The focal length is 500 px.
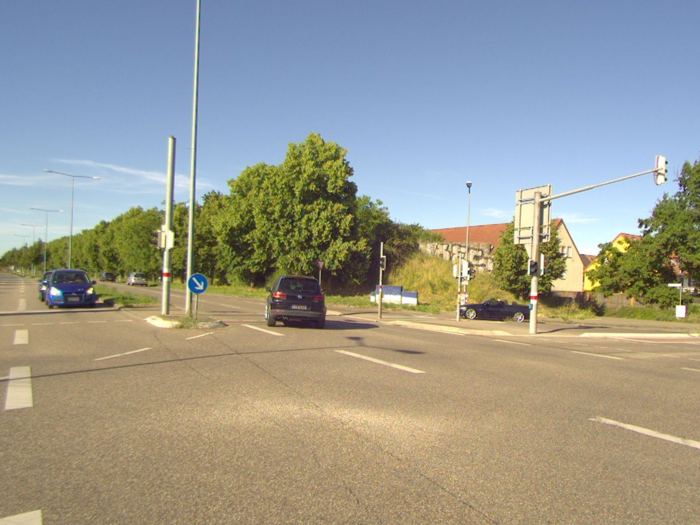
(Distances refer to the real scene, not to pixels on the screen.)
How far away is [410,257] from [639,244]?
1852cm

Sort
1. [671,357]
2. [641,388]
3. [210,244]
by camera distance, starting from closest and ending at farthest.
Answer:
[641,388] < [671,357] < [210,244]

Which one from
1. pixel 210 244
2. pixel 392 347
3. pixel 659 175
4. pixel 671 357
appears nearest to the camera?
pixel 392 347

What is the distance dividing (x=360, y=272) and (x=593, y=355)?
27.8m

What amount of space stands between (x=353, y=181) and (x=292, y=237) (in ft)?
24.1

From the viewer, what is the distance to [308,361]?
925 centimetres

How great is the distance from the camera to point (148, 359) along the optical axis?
350 inches

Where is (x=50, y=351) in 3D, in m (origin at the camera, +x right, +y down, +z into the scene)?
(-5.56, 1.62, 9.64)

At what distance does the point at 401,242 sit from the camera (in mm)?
43849

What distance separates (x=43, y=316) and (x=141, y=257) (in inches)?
2749

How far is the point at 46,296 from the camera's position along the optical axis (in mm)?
20796

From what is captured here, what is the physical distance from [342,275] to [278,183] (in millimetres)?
8361

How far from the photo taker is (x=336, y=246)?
37.2 m

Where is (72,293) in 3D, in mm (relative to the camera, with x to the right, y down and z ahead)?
(-11127, 1211, 20851)

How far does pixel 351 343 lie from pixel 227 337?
2.98m

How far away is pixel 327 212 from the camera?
37.6 m

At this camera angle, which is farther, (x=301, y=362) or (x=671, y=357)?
(x=671, y=357)

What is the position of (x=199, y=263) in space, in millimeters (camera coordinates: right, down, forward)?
(-19793, 119, 67450)

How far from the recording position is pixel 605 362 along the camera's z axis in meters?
11.2

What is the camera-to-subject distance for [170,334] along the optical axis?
40.9 ft

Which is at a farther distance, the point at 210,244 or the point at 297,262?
the point at 210,244

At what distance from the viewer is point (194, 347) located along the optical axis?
410 inches

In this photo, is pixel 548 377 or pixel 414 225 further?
pixel 414 225
